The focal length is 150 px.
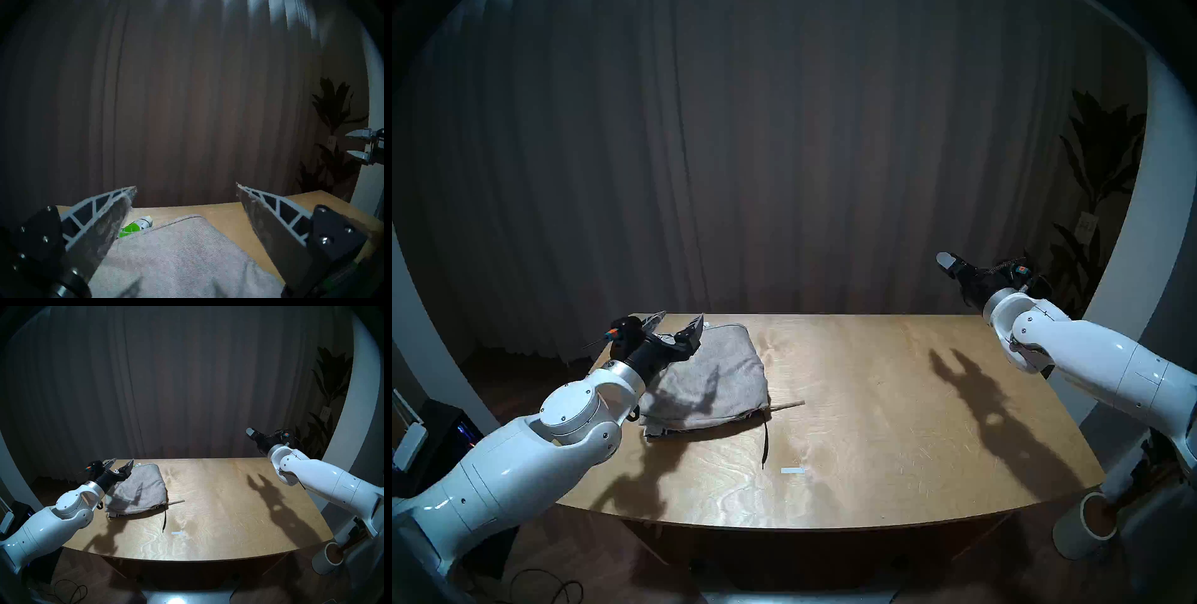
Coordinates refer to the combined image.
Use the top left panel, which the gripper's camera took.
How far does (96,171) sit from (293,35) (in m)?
1.89

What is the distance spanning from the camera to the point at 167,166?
3.213 feet

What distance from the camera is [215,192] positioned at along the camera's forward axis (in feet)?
3.65

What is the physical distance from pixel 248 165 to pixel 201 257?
1039mm

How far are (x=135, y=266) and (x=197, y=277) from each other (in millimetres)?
82

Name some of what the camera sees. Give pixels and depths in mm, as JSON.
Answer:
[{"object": "leaf-print shorts", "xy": [179, 256], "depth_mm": 187}]

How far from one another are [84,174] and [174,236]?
2.882 feet

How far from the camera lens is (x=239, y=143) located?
3.511ft

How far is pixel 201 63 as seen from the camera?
91.0 cm

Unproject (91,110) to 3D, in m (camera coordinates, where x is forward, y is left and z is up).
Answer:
(0.788, 0.560, 0.218)

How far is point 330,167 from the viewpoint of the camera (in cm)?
99.8

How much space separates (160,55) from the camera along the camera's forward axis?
0.84 meters

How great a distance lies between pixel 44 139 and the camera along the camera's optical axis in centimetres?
72.7

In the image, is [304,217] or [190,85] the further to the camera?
[190,85]

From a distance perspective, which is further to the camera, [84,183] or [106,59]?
[84,183]

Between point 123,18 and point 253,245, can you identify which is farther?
point 123,18

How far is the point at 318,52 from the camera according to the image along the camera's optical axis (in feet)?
3.80

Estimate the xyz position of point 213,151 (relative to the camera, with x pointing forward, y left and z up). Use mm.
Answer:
(1040, -176, -26)
